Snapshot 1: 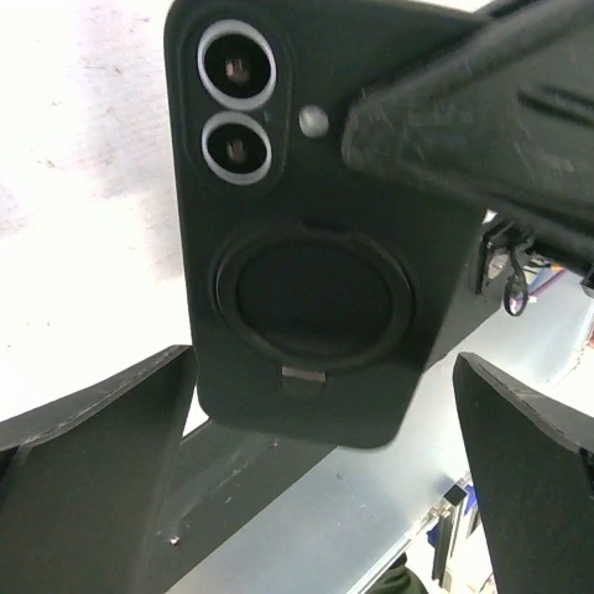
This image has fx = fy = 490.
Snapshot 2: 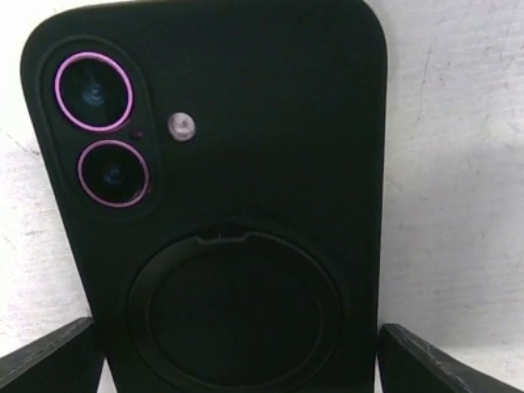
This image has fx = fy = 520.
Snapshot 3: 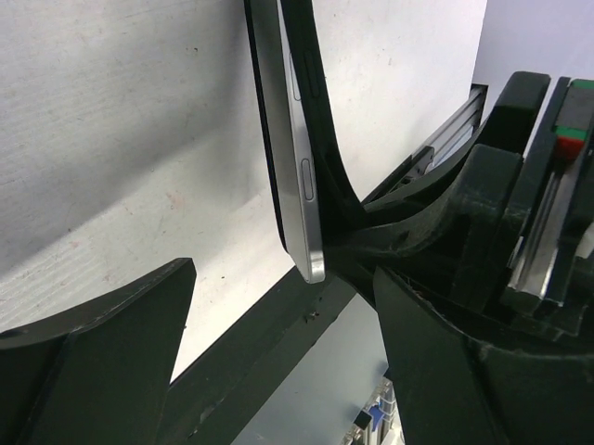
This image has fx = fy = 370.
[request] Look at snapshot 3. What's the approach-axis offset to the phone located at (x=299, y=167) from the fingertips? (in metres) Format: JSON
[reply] {"result_m": 0.044}
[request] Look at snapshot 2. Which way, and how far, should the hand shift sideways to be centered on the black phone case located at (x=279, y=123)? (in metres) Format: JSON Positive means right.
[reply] {"right_m": 0.010}
